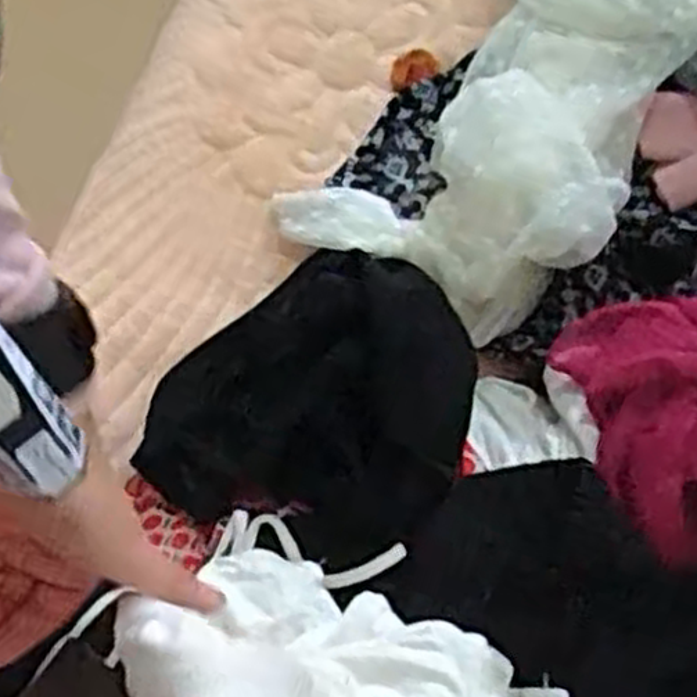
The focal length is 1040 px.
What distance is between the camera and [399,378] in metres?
0.574

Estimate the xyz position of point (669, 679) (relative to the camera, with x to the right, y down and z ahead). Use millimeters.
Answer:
(162, 167, 509)

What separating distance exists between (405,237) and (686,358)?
7.26 inches

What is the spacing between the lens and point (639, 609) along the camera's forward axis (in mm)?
528

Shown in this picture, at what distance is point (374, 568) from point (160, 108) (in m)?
0.348

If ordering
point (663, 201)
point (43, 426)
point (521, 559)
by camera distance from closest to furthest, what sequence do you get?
1. point (43, 426)
2. point (521, 559)
3. point (663, 201)

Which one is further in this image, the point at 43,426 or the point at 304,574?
the point at 304,574

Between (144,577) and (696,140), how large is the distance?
0.423 meters

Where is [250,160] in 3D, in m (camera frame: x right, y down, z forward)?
(-0.064, -0.122, 0.700)

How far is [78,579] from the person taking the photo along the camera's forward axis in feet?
1.550

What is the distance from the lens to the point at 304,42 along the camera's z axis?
0.727m

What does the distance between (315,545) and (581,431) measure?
166 millimetres

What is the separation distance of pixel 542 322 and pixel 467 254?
65 millimetres

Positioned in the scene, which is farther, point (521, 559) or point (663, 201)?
point (663, 201)

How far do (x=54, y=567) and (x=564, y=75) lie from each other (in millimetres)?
423

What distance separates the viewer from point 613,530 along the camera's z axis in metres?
0.543

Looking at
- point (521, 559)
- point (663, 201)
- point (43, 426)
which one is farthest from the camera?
point (663, 201)

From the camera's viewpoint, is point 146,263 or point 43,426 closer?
point 43,426

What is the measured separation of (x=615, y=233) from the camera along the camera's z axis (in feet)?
1.991

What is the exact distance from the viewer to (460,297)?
62.9cm

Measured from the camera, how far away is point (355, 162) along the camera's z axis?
0.685 metres

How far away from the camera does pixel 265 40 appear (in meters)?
0.727

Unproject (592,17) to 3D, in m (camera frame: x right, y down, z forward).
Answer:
(0.151, -0.202, 0.664)
